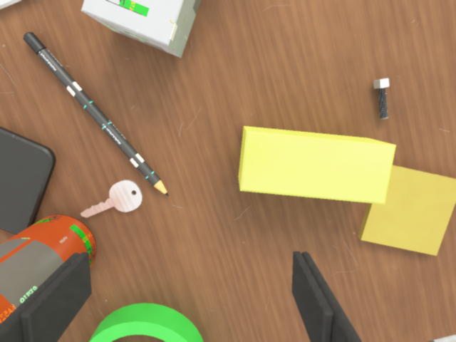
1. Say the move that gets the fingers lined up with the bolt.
right by 12.2 centimeters, then up by 6.2 centimeters
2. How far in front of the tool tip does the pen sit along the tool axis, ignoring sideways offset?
approx. 14.3 centimeters
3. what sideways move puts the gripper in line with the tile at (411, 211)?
right by 15.1 centimeters
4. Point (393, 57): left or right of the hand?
right
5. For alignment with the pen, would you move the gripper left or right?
left
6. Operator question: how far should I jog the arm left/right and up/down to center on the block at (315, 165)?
right by 6.7 centimeters, then up by 1.8 centimeters
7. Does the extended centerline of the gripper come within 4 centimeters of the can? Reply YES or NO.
NO
